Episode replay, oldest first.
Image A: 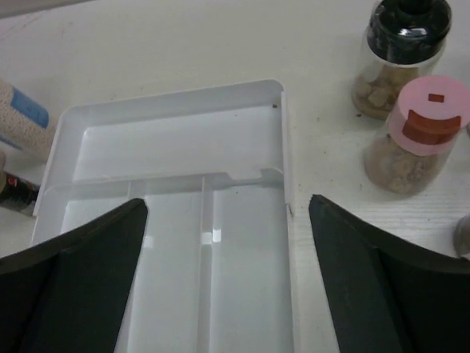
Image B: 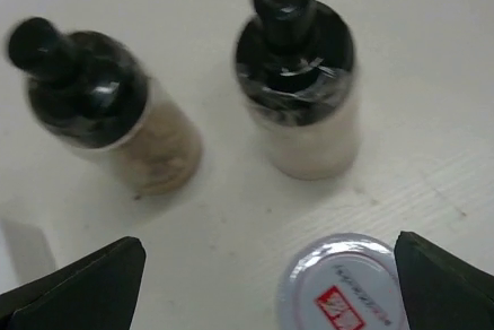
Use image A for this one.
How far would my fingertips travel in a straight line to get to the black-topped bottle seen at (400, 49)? 18.9 centimetres
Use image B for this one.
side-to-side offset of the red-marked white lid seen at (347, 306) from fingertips Right: 3.2 centimetres
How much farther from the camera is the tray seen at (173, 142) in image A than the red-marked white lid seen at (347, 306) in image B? 18.9 centimetres
